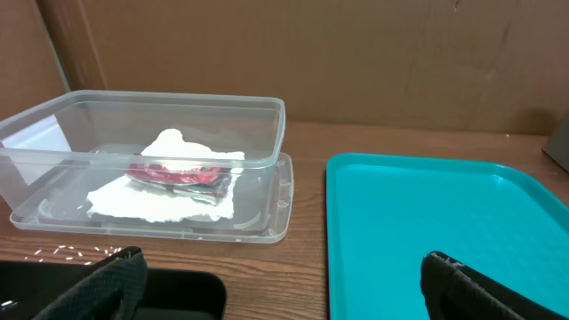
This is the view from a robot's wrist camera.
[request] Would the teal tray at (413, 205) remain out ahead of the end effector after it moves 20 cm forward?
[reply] yes
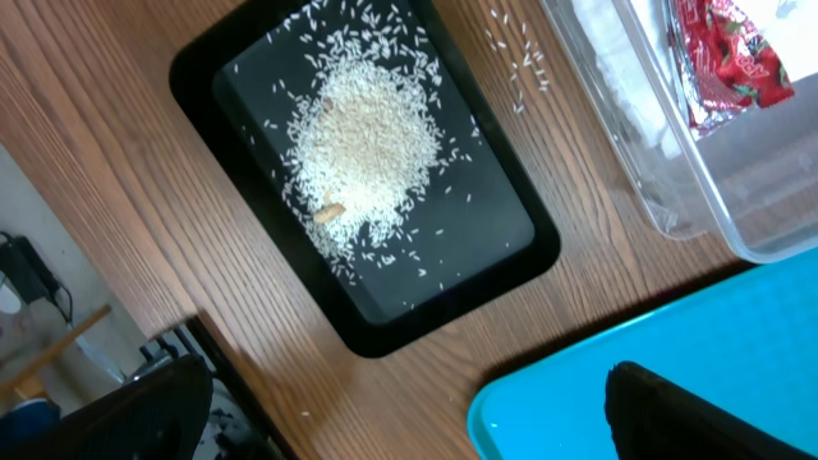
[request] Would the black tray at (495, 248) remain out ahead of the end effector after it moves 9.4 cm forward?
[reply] yes
